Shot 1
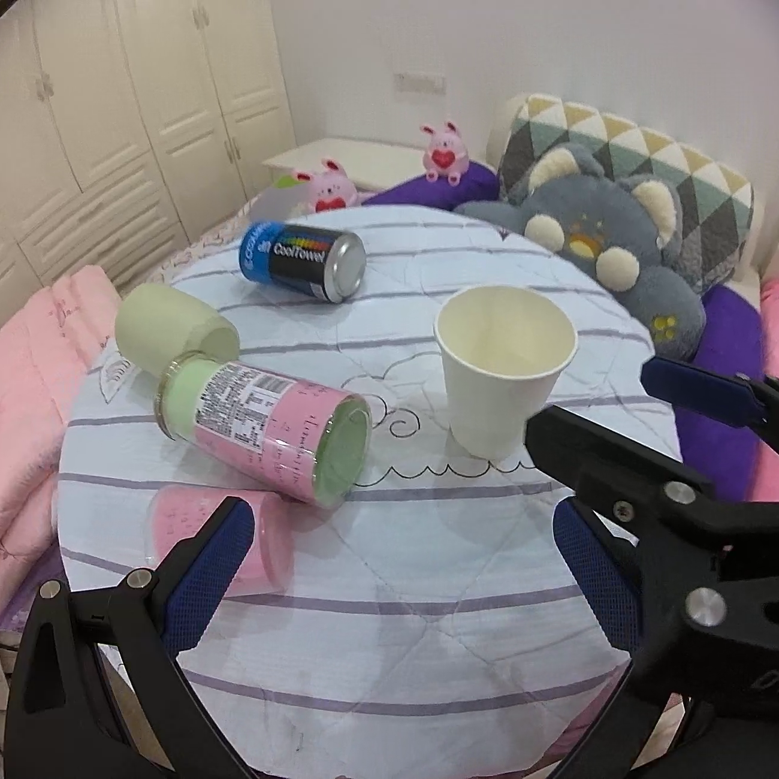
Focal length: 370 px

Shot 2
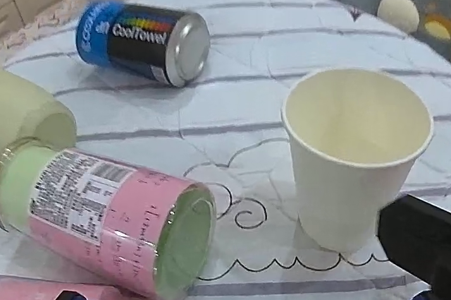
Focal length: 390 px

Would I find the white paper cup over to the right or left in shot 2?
Right.
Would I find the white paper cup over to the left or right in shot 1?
Right.
